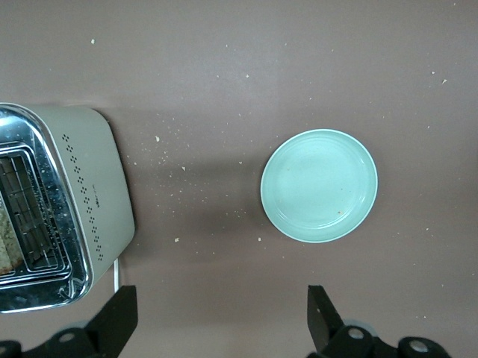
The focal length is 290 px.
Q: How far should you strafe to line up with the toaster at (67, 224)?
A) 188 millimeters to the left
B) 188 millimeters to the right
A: A
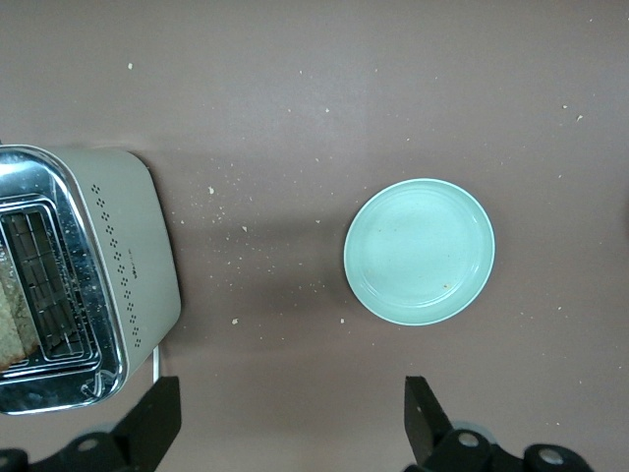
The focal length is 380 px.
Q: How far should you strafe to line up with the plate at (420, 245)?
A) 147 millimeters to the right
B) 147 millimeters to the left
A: A
